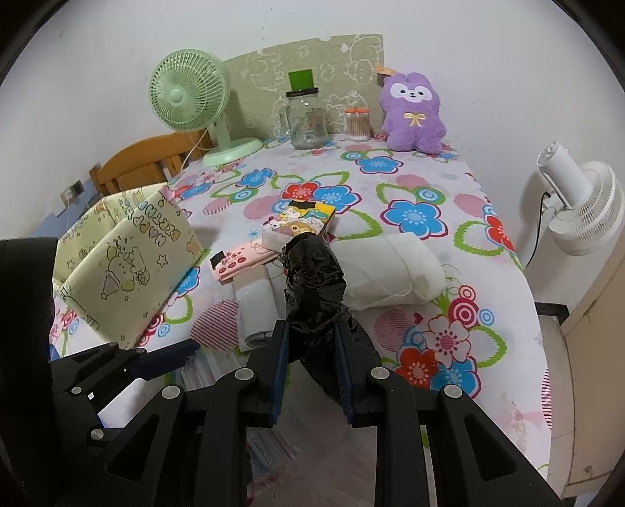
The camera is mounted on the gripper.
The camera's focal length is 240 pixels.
Is the purple plush toy @ (412, 113) more in the foreground than the spot at pixel (275, 104)?
yes
Quick one: depth of the spot at pixel (334, 171)? [cm]
37.9cm
Give me the depth of the spot at pixel (230, 257). [cm]
23.4cm
What depth does the camera see the spot at pixel (360, 435) at? [cm]
11.7cm
Along the viewing direction, how far away is the spot at pixel (284, 240)? [cm]
21.4cm
The purple plush toy @ (412, 113) and the spot at pixel (230, 257): distance? [cm]
43.5cm
